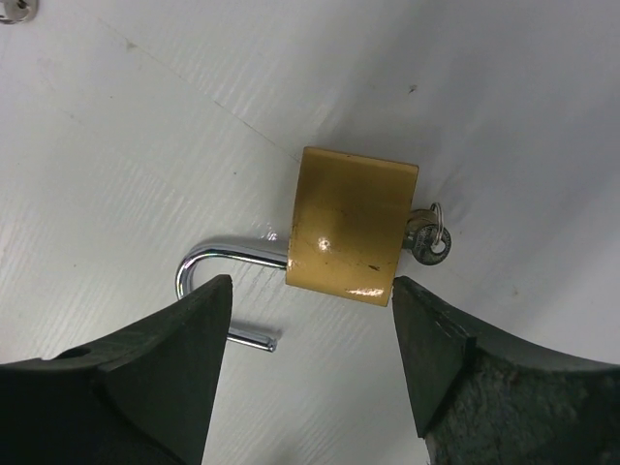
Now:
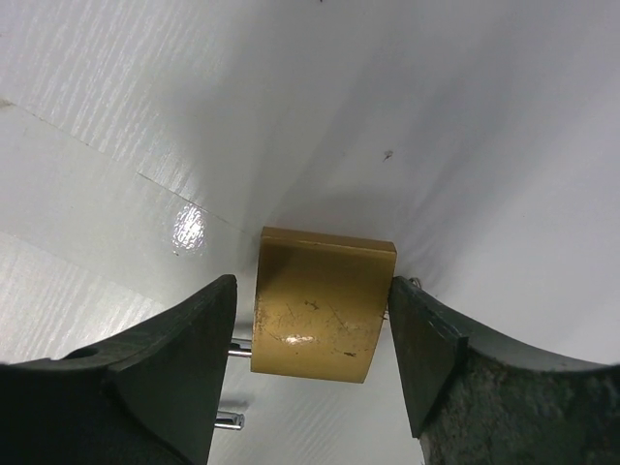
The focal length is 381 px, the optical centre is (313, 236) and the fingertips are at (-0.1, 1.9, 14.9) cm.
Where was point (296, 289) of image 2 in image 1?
[329, 196]
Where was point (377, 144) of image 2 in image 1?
[402, 78]
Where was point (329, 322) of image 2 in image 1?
[357, 232]
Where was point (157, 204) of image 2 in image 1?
[224, 128]
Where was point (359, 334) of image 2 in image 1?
[383, 247]
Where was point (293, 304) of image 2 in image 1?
[325, 212]
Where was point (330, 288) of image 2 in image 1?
[358, 197]
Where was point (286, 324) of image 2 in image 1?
[318, 229]
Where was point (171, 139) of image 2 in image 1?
[240, 73]
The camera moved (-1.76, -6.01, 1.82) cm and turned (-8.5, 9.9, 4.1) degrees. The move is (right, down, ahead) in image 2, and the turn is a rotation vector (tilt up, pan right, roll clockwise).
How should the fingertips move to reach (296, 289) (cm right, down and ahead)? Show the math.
Match in image 1: (329, 196)
Lens distortion: small
With the camera's turn undone = (329, 196) rotated by (8.5, -9.9, -4.1) degrees = (257, 138)
Disparity in y = 138 − 289 = -151 px
Pixels from centre = 138 − 236 = -98 px
Depth = (focal length × move down − pixels from centre × move ahead) ÷ disparity = (381 × (-6.01) − (-98) × 1.82) ÷ (-151) = (-2289.81 − (-178.36)) ÷ (-151) = -2111.45 ÷ (-151) = 14.0 cm
Right of the camera = (x − centre x) × depth ÷ focal length = (296 − 313) × 14.0 ÷ 381 = -0.6 cm
Down from the camera = (y − centre y) × depth ÷ focal length = (289 − 236) × 14.0 ÷ 381 = 1.9 cm
Offset = (right, down, depth) − fingertips = (-0.6, 1.9, 14.0) − (-0.1, 1.9, 14.9) = (-0.5, 0.0, -0.9) cm
Between the fingers? yes
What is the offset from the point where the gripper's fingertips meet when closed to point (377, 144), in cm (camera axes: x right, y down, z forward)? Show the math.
Match in image 1: (402, 78)
Lens distortion: small
With the camera's turn undone = (402, 78) rotated by (8.5, -9.9, -4.1) degrees = (325, 7)
Disparity in y = 7 − 144 = -137 px
Pixels from centre = 7 − 236 = -229 px
Depth = (focal length × move down − pixels from centre × move ahead) ÷ disparity = (381 × (-6.01) − (-229) × 1.82) ÷ (-137) = (-2289.81 − (-416.78)) ÷ (-137) = -1873.03 ÷ (-137) = 13.7 cm
Right of the camera = (x − centre x) × depth ÷ focal length = (377 − 313) × 13.7 ÷ 381 = 2.3 cm
Down from the camera = (y − centre y) × depth ÷ focal length = (144 − 236) × 13.7 ÷ 381 = -3.3 cm
Offset = (right, down, depth) − fingertips = (2.3, -3.3, 13.7) − (-0.1, 1.9, 14.9) = (2.4, -5.2, -1.2) cm
Between the fingers? no
